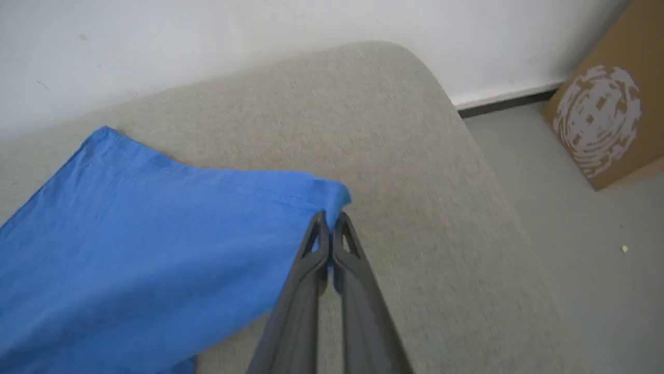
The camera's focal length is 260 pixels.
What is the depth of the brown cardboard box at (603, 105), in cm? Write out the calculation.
Real size ≈ 31.5 cm
Opposite edges: (603, 36), (603, 188)
Size in pixels = 188 − 36 = 152 px
Distance = focal length × real size / size in pixels = 260 × 31.5 / 152 = 53.9 cm
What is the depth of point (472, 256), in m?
0.206
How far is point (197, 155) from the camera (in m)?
0.262
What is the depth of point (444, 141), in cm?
26.0
